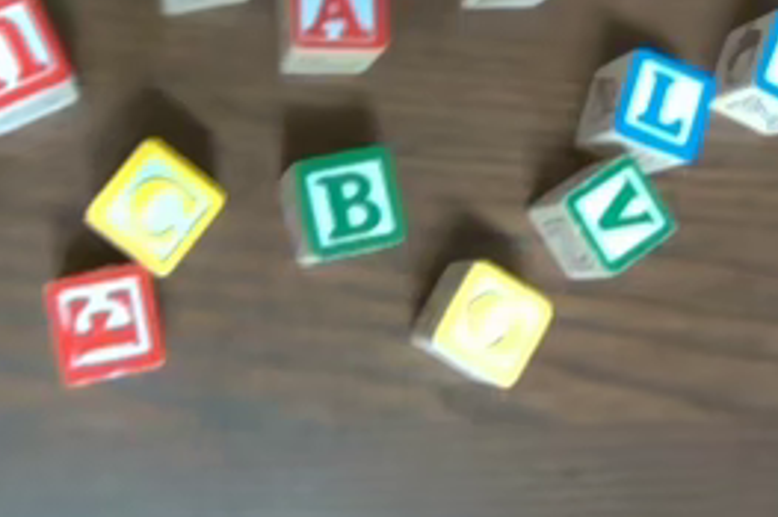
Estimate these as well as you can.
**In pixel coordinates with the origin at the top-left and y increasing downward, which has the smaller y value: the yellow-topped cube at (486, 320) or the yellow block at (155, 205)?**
The yellow block

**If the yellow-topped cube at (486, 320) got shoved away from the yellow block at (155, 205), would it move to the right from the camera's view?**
Yes

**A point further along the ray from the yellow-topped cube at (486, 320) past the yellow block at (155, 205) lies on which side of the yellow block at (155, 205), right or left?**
Left

